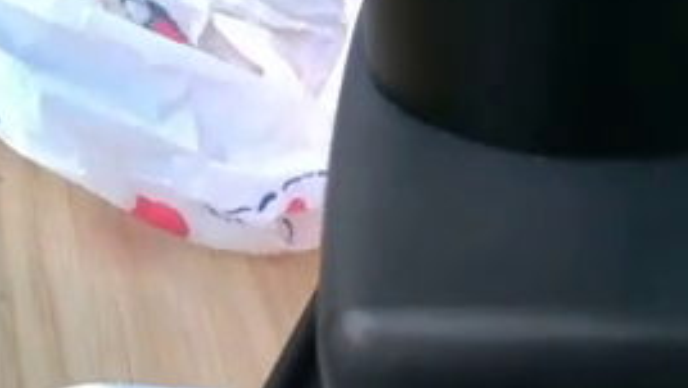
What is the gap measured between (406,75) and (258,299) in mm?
239

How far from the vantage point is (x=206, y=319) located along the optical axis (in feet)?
0.880

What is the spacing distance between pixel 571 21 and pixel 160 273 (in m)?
0.227

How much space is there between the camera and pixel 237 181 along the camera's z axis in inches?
10.48

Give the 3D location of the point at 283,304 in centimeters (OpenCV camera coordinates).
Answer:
(-2.1, 4.0, 30.5)

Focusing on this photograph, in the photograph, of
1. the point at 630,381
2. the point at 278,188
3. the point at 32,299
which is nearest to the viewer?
the point at 630,381

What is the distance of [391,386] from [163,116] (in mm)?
211

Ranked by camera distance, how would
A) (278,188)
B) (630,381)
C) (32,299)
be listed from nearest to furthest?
(630,381)
(32,299)
(278,188)

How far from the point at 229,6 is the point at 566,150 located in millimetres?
388

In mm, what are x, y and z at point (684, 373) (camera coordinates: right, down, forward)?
(20, 11, 47)

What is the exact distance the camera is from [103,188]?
24.4cm

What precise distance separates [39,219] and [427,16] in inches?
8.08

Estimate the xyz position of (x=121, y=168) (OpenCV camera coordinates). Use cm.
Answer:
(-6.0, -0.6, 24.6)

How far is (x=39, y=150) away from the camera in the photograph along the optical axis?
9.13 inches

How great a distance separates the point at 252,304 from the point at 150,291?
44 millimetres

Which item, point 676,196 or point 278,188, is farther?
point 278,188

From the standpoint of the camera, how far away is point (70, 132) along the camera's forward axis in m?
0.235

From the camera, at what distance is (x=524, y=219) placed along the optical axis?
0.055 metres

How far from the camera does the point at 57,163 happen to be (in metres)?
0.235

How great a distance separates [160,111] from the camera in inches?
9.92

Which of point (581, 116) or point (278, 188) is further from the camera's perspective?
point (278, 188)

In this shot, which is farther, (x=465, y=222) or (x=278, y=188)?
(x=278, y=188)

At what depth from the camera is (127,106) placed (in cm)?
24.6
